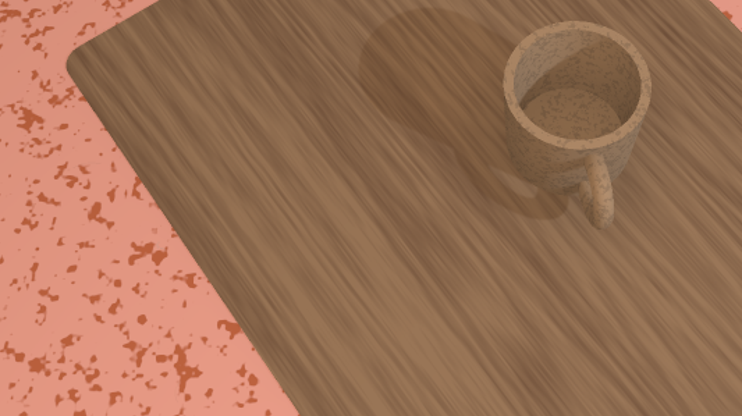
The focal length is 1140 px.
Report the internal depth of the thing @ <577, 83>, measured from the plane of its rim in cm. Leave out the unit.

5.4

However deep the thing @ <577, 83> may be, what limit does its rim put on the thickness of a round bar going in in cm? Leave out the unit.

6.1

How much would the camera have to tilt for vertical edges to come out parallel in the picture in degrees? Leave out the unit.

66

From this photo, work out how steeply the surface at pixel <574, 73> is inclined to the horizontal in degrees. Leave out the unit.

87

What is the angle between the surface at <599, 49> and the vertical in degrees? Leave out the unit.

2

